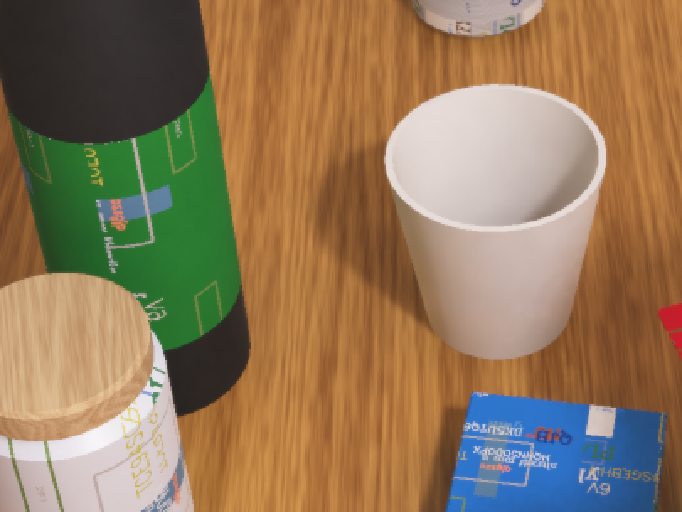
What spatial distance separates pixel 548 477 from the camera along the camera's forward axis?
0.745 m

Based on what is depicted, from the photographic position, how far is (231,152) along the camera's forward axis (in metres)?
0.933

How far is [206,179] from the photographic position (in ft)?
2.463

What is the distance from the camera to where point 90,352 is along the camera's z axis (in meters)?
0.695

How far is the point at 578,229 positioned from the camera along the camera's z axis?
77.9cm

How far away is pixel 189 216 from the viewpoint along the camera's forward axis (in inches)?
29.58

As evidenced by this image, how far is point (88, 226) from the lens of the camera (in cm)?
74.2
